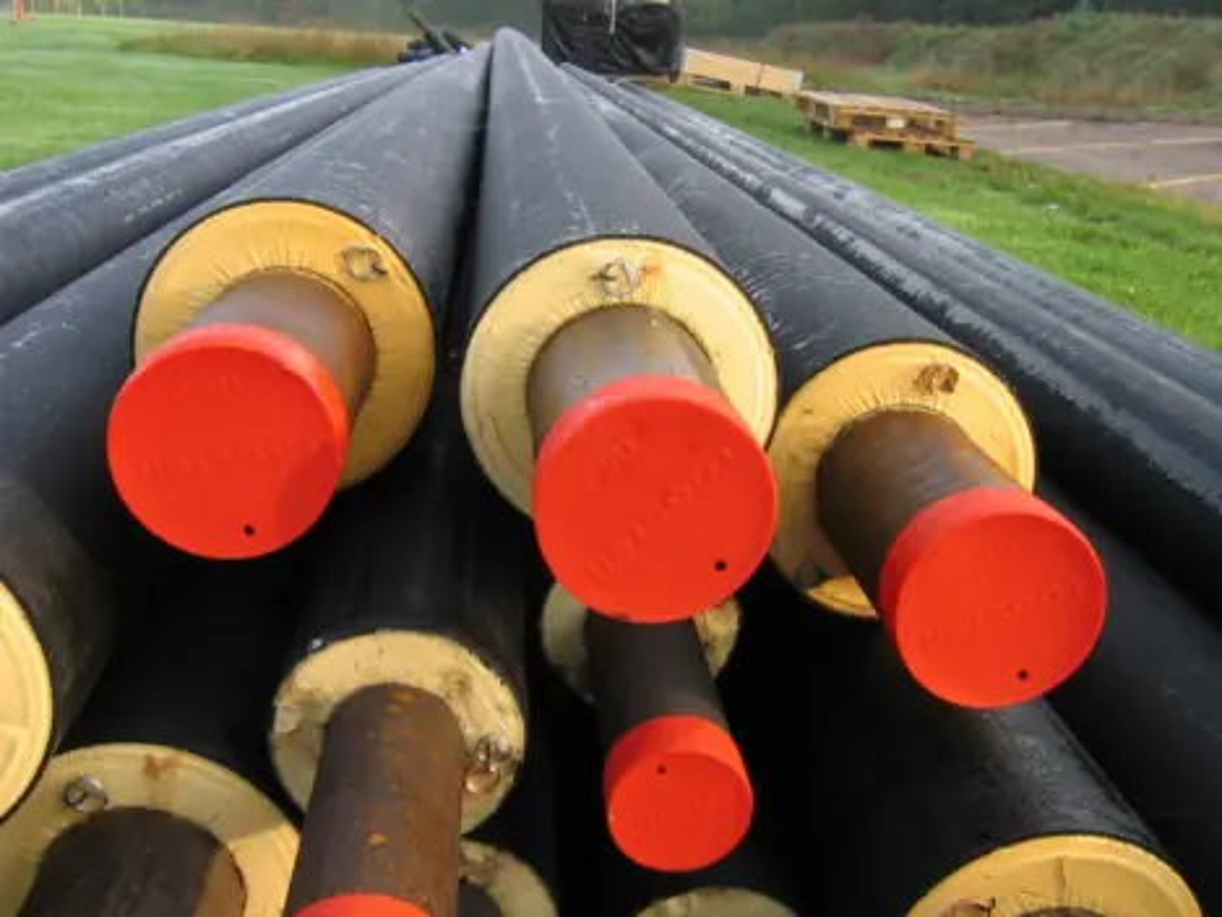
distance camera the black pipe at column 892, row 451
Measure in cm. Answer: 178.6 centimeters
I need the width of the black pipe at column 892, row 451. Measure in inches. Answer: 9.9 inches
